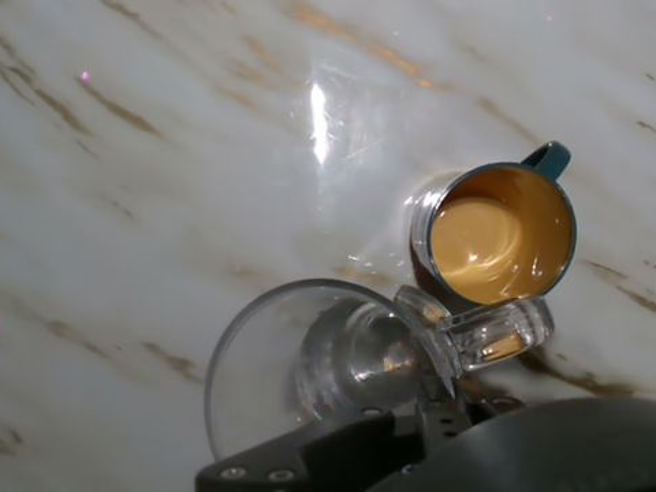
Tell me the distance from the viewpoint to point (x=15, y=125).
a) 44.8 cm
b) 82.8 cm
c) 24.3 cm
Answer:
a
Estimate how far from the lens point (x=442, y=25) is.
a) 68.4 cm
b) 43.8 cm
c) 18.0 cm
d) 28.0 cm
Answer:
b
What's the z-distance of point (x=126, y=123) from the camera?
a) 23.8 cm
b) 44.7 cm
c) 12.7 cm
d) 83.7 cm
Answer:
b
